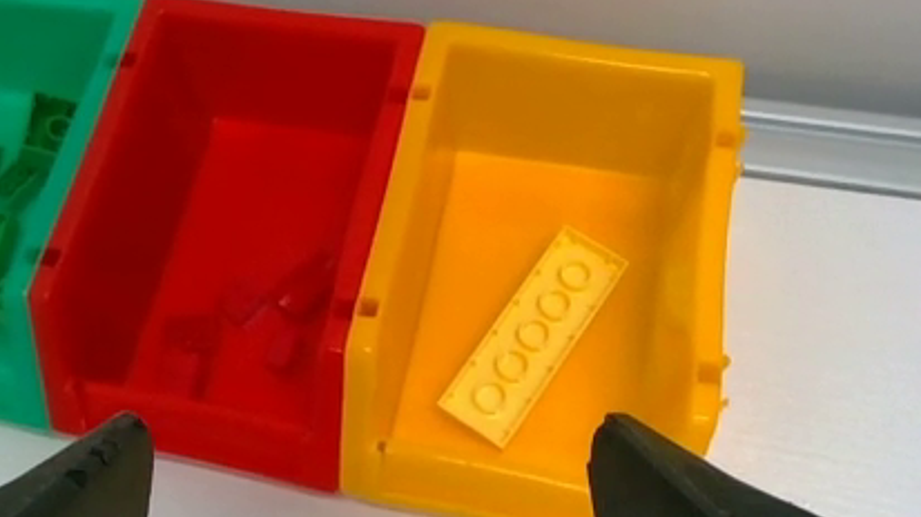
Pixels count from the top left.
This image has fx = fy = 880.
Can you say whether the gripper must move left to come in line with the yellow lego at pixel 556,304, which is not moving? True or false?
False.
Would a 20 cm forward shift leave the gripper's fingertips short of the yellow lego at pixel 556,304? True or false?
False.
